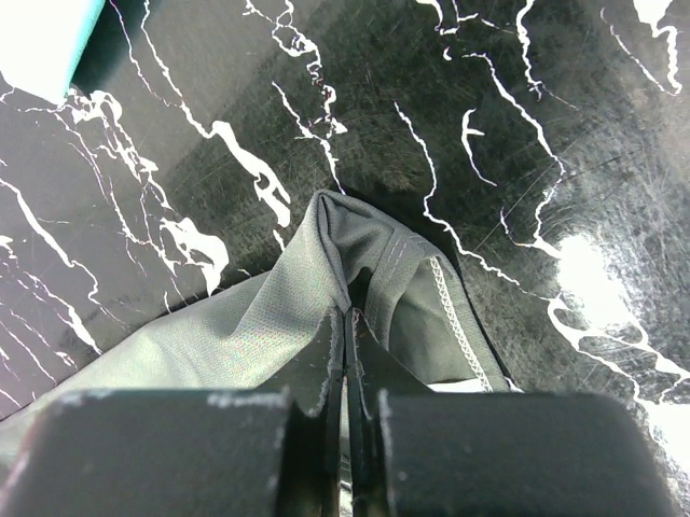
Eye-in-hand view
The lateral move that lines the hand up with the grey cloth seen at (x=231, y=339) is 52 millimetres left.
The grey cloth sits 193 millimetres from the camera.
